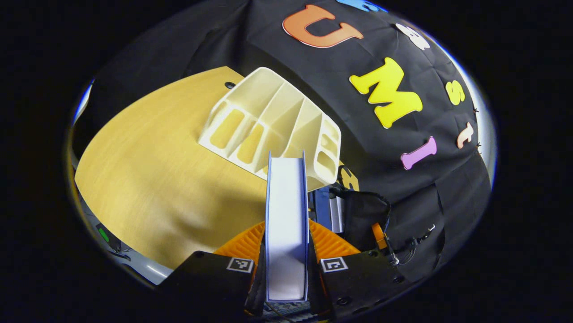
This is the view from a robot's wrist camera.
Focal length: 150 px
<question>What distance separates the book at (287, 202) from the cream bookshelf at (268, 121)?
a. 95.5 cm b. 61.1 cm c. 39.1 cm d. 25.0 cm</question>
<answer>c</answer>
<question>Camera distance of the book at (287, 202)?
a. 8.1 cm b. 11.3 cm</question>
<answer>b</answer>
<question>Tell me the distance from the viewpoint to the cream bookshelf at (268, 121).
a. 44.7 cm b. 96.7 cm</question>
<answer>a</answer>
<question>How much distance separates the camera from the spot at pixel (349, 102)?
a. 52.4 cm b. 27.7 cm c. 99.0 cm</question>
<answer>a</answer>
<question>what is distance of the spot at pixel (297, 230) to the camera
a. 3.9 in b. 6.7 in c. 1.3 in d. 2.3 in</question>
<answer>a</answer>
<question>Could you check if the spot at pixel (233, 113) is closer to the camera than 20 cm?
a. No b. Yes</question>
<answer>a</answer>
